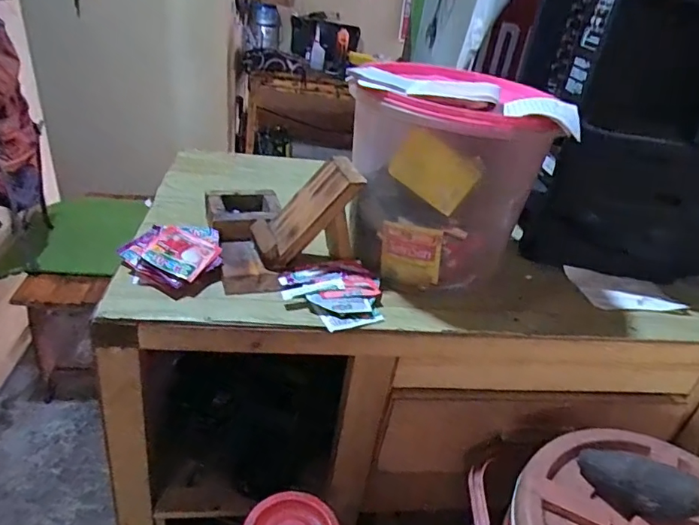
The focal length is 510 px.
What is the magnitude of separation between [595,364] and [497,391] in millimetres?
128

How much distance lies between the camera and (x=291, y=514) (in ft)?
1.772

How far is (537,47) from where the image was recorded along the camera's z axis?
77.5 centimetres

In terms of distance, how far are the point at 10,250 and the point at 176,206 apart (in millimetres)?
1223

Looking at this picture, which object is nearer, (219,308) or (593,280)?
(219,308)

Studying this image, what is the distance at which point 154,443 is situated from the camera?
2.262 ft

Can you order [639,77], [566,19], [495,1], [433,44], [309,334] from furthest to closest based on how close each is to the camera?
[433,44], [495,1], [566,19], [639,77], [309,334]

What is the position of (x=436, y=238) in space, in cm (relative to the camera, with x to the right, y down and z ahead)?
(10.2, -2.8, 59.7)

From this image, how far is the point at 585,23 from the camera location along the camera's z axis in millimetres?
694

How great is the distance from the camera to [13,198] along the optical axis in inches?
60.49

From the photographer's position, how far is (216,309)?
57.6cm

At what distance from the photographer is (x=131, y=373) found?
22.70 inches

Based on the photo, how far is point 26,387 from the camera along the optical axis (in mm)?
1624

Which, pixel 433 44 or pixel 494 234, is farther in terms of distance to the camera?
pixel 433 44

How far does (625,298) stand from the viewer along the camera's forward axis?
706 mm

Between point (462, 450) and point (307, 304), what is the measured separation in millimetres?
296

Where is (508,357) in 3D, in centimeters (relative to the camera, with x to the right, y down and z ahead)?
(19.4, 11.6, 62.0)

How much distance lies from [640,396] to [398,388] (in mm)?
339

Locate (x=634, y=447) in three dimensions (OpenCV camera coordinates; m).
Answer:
(0.326, 0.211, 0.582)

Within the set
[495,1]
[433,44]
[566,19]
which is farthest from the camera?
[433,44]

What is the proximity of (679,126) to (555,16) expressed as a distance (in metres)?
0.243

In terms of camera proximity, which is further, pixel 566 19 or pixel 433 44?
pixel 433 44

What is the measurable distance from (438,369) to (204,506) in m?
0.384
